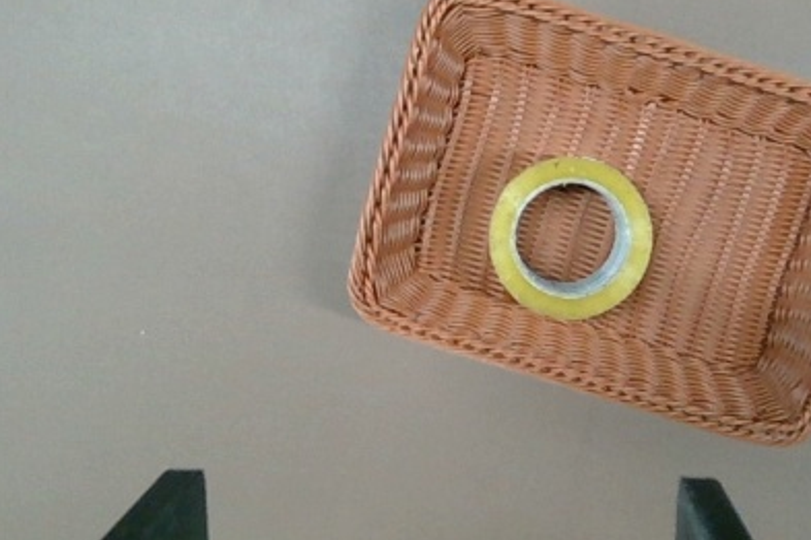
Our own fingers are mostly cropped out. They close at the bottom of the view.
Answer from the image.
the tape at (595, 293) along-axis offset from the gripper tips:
41.1 cm.
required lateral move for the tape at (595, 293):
Right.
